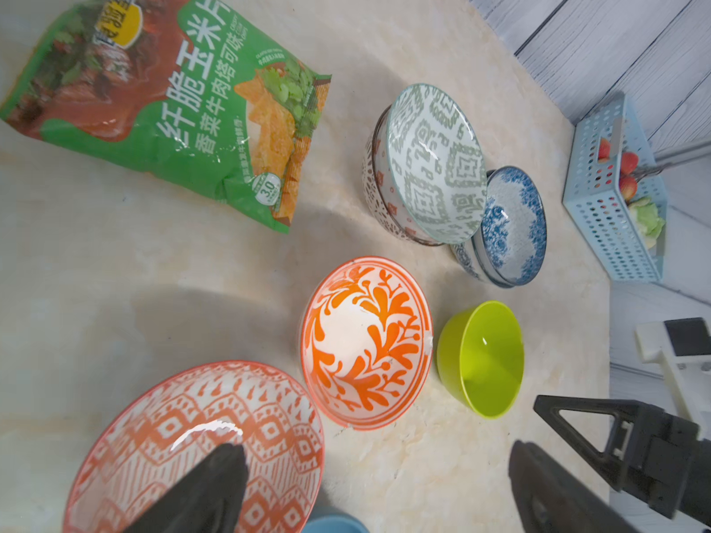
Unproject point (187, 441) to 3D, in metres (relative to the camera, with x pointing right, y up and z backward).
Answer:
(-0.104, -0.102, -0.185)

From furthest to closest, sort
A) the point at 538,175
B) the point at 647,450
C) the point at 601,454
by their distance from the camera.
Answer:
the point at 538,175
the point at 601,454
the point at 647,450

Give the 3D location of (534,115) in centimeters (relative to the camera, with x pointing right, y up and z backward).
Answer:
(30.3, 23.8, -50.1)

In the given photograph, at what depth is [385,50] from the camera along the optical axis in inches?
12.46

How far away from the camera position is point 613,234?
0.522 m

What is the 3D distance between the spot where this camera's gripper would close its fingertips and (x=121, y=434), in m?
0.124

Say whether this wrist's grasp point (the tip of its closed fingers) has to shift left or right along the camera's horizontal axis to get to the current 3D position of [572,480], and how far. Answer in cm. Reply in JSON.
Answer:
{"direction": "right", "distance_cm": 5.1}

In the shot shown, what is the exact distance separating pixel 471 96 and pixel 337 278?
1.100ft

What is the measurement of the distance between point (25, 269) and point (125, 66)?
0.363 feet

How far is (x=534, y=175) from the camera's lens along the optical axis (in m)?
0.483

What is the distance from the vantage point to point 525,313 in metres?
0.435

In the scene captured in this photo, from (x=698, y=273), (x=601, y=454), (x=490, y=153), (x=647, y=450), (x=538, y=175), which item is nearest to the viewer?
(x=647, y=450)

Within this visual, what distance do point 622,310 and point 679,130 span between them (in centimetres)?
35.6

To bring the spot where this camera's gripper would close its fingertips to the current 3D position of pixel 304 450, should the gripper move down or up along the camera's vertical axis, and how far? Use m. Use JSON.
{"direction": "down", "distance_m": 0.057}

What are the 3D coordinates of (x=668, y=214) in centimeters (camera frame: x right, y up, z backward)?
(66.7, 10.5, -61.4)

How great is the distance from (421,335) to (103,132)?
0.232m

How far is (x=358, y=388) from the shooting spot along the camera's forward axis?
0.235 metres

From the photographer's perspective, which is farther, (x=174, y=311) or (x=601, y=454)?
(x=601, y=454)

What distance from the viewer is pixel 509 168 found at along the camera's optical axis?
30.1cm

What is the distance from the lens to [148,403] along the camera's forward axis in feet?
0.472

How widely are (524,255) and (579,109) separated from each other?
419mm

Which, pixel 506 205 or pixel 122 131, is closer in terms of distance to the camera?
pixel 122 131

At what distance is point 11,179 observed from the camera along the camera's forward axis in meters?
0.160

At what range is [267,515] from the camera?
7.21 inches

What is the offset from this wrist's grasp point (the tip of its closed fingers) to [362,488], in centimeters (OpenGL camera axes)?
(0.3, -13.0, -16.4)

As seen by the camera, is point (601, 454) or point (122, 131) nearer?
point (122, 131)

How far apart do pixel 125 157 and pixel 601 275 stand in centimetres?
79.4
